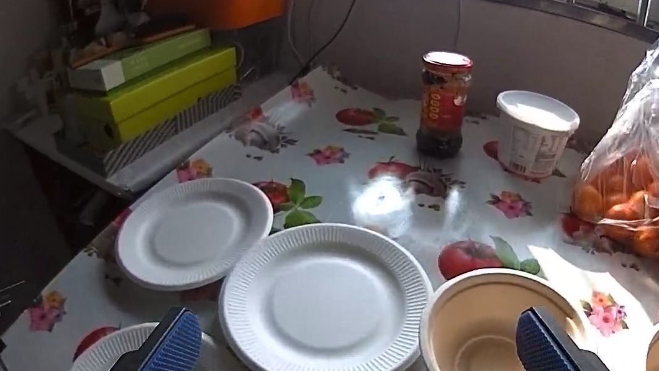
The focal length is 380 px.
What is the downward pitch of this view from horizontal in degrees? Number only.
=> 35
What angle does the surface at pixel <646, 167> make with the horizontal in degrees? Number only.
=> 79
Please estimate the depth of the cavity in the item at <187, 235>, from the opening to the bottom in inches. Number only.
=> 0.5
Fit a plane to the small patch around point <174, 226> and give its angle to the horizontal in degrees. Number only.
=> 2
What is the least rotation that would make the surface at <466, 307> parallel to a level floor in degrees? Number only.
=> 49
